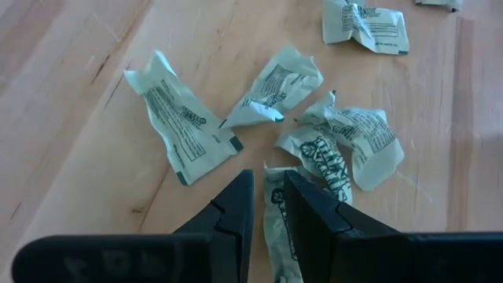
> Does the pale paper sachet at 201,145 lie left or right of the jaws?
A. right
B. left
B
